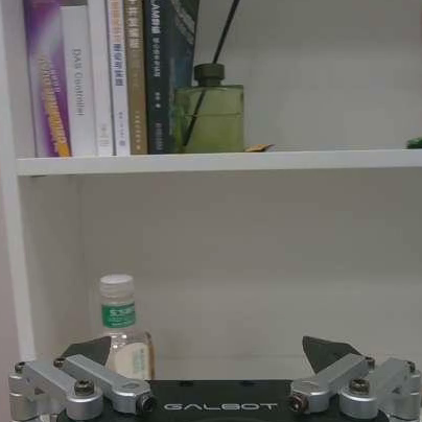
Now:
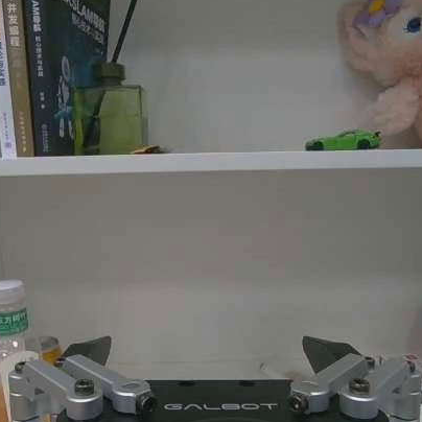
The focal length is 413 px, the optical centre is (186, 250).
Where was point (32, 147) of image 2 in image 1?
[146, 145]
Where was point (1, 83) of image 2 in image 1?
[119, 83]
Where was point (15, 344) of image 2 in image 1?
[124, 336]
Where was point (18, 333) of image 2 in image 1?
[128, 326]
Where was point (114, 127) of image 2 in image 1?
[215, 126]
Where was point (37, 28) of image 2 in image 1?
[156, 30]
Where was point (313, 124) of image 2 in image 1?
[394, 123]
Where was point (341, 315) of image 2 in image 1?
[415, 312]
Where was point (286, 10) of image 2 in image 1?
[371, 11]
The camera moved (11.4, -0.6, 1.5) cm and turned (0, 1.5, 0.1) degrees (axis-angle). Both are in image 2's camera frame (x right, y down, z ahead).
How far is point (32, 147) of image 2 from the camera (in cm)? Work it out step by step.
Match in image 1: (146, 145)
Lens distortion: small
Corrected for the turn = (146, 145) rotated by (0, -1.5, -0.1) degrees = (135, 145)
Parallax in x = 135 - 32 = 103 px
Pixels from centre = 135 - 186 = -51 px
Depth = (focal length × move right - pixels from centre × move ahead) / parallax = (413 × 11.4 - (-51) × 1.5) / 103 = (4708.2 - (-76.5)) / 103 = 4784.7 / 103 = 46.5 cm
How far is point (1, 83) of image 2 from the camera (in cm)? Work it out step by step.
Match in image 1: (119, 83)
Lens distortion: small
Corrected for the turn = (119, 83) rotated by (0, -1.5, -0.1) degrees = (108, 82)
Parallax in x = 108 - 1 = 107 px
Pixels from centre = 108 - 186 = -78 px
Depth = (focal length × move right - pixels from centre × move ahead) / parallax = (413 × 11.4 - (-78) × 1.5) / 107 = (4708.2 - (-117)) / 107 = 4825.2 / 107 = 45.1 cm
